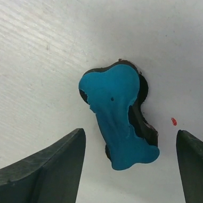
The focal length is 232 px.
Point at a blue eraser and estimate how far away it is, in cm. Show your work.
Location: (119, 115)
Opposite edges: (104, 67), (145, 163)
Size in pixels = sqrt((145 - 104)**2 + (163 - 67)**2) = 104 px
Actual size ~ 7.0 cm
Depth = focal length * actual size / size in pixels = 232 * 7.0 / 104 = 15.6 cm
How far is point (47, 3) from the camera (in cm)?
13.9
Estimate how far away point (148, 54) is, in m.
0.15
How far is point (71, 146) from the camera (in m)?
0.12
